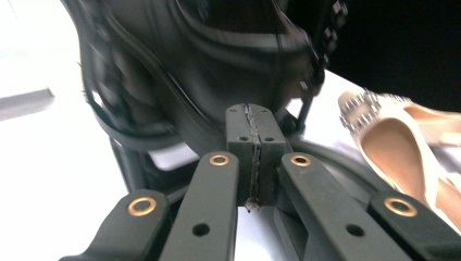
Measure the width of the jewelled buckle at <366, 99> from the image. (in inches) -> ~2.2 in
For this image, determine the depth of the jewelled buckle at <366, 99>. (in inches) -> ~12.2 in
